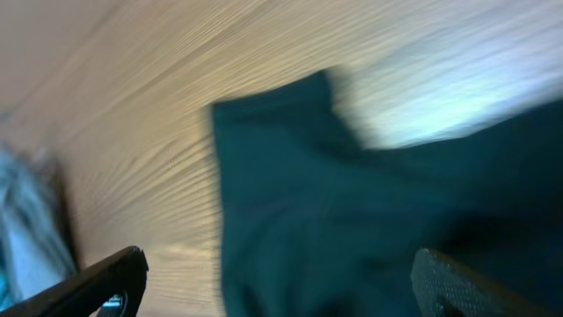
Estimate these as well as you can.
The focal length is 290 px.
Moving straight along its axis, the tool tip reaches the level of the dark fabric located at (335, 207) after 10.9cm.
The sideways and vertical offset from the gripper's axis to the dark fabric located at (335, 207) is 4.2cm to the right and 5.2cm down.
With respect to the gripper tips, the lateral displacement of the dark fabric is 4.2cm to the right.
